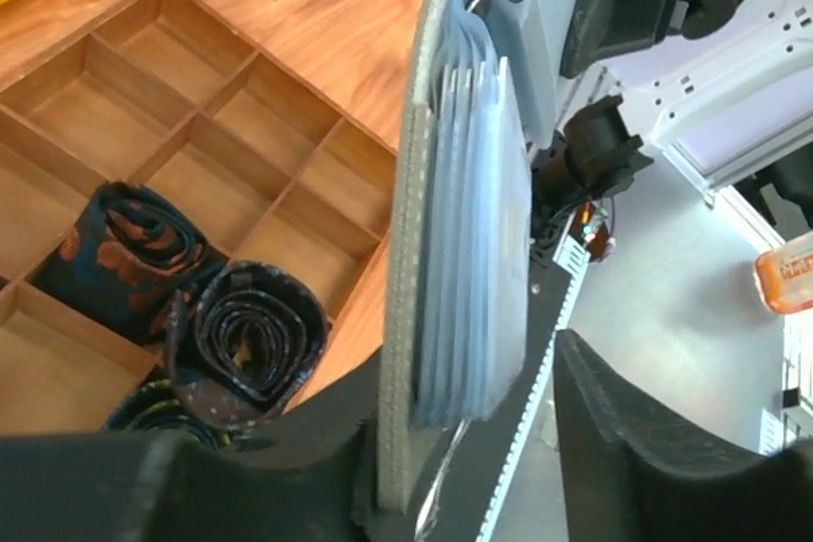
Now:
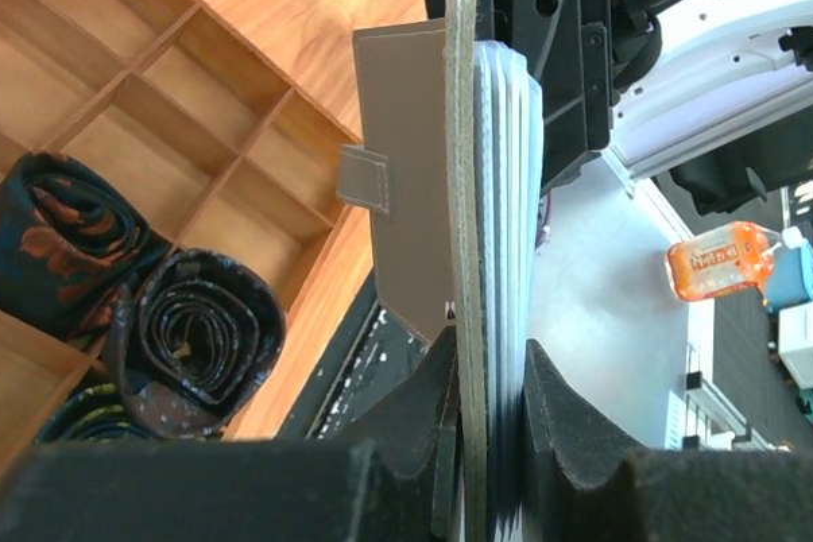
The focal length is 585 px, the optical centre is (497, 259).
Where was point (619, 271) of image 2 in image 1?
[698, 283]
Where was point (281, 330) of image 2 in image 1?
[324, 334]
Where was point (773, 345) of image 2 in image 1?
out of view
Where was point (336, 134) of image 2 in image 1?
[387, 157]
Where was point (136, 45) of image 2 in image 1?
[209, 91]
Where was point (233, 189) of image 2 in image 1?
[292, 211]
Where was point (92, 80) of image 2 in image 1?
[170, 122]
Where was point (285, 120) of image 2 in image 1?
[340, 148]
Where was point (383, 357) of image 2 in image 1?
hidden
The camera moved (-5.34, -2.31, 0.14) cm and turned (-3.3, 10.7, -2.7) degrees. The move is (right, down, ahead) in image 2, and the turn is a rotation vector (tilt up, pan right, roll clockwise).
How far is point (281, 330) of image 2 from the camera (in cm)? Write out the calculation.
Same point in image 1: (324, 334)
Lens distortion: small
Without the rotation = (324, 334) rotated by (3.3, -10.7, 2.7) degrees = (195, 293)
Parallax in x = 195 - 281 = -86 px
Pixels from centre = 195 - 497 = -302 px
Depth = (focal length * move right - pixels from centre * move ahead) / parallax = (585 * (-5.34) - (-302) * 0.14) / (-86) = (-3123.9 - (-42.28)) / (-86) = -3081.62 / (-86) = 35.8 cm
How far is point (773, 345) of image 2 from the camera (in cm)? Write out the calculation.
Same point in image 1: out of view, so can't triangulate
Estimated depth ~ 383.4 cm
